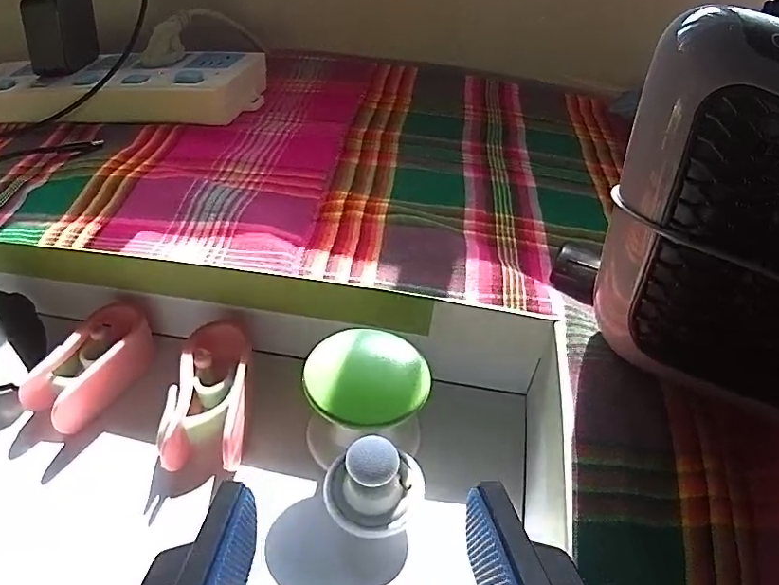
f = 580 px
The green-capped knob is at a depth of fifteen centimetres.
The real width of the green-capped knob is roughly three centimetres.
